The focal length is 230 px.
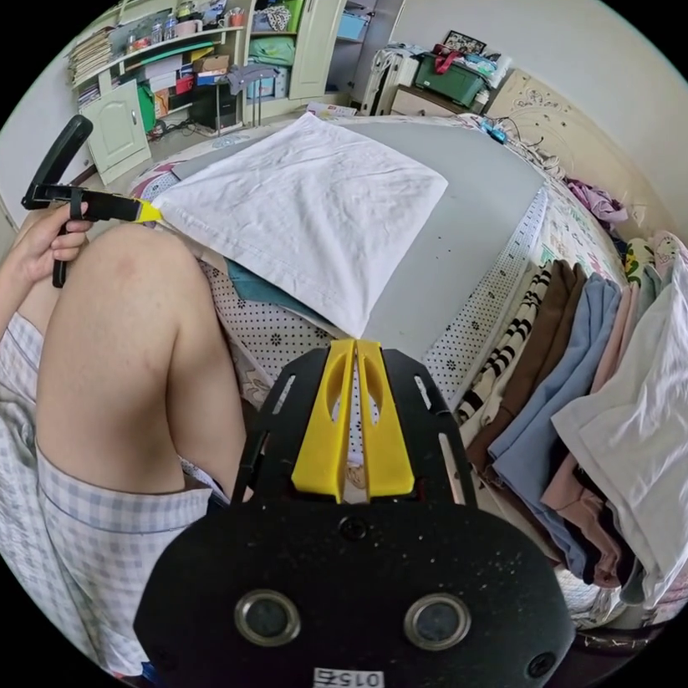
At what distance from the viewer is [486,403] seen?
30.8 cm

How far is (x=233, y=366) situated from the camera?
398 mm

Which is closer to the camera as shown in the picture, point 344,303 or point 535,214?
point 344,303

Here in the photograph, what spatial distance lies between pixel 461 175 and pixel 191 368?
2.941 ft

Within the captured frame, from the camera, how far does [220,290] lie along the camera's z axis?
1.143 feet

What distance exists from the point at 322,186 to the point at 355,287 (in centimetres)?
23.6

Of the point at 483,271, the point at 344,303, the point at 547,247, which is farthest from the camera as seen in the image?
the point at 547,247

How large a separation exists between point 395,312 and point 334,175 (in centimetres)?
31.4

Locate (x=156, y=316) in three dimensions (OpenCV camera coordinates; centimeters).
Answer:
(-22.4, -3.4, 23.0)

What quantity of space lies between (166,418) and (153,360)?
0.110 meters

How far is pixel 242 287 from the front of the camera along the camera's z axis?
0.303 metres

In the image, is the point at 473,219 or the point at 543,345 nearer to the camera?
the point at 543,345

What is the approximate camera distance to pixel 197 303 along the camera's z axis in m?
0.303

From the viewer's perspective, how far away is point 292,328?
0.328m

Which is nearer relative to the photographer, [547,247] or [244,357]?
[244,357]

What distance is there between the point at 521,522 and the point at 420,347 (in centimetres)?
35.9

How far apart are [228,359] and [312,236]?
0.242 meters

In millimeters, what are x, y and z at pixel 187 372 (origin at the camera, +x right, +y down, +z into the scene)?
(-217, 38, 285)

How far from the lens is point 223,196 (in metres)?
0.346

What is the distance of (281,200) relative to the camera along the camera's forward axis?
1.155 feet

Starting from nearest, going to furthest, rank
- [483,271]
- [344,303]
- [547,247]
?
[344,303] < [483,271] < [547,247]

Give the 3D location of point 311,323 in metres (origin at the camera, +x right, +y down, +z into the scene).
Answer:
(-0.044, -0.028, 0.316)

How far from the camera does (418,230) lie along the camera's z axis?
415 millimetres
